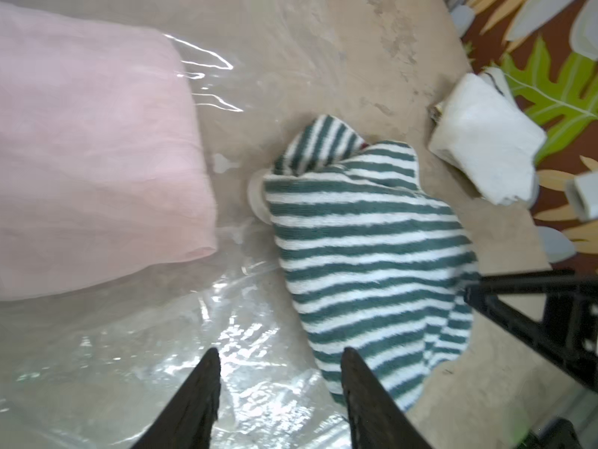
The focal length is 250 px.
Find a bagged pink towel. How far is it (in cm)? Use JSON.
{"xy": [51, 91], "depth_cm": 17.7}
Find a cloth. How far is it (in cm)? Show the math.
Location: (487, 139)
Endpoints: (444, 102), (534, 180)
Size in the image = sqrt((534 - 444)**2 + (180 - 102)**2) = 119 px
Physical size ~ 17.8 cm
Distance = focal length * physical size / size in the image = 250 * 17.8 / 119 = 37.4 cm
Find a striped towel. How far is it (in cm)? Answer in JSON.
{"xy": [378, 260], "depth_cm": 20.4}
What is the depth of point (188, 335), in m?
0.205
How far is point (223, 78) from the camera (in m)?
0.277
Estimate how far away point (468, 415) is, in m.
0.297
